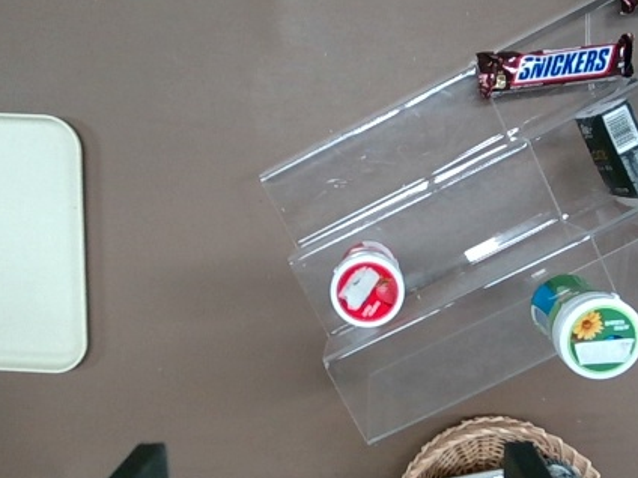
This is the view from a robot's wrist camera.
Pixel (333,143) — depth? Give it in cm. Approx. 56.0 centimeters.
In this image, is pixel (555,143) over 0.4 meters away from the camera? Yes.
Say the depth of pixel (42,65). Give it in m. Approx. 0.588 meters.
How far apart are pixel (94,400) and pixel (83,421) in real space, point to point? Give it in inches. Approx. 1.0 inches.
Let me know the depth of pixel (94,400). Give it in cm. Approx. 63.9 centimeters.
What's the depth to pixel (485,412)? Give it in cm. Approx. 59.5 centimeters.
